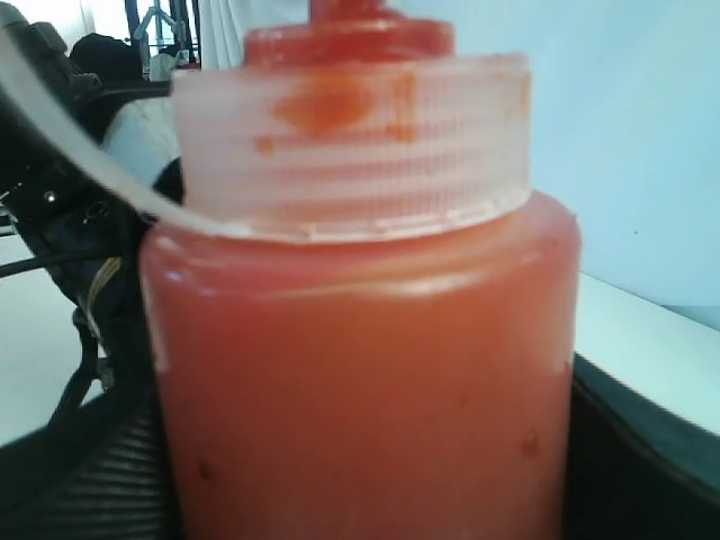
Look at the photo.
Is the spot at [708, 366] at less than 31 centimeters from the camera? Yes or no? No
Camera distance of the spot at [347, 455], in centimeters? 6.9 centimeters
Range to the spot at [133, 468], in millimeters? 81 millimeters
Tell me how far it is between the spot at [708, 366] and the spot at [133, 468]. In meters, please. 0.503 meters
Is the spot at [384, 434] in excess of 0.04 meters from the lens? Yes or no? Yes
